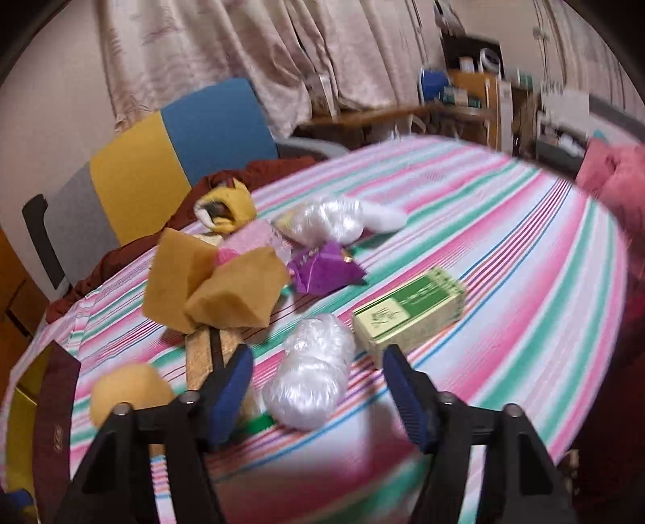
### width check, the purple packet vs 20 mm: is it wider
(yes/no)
Yes.

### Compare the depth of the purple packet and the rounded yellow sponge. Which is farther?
purple packet

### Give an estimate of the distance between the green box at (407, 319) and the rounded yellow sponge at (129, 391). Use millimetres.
168

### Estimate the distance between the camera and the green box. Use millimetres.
136

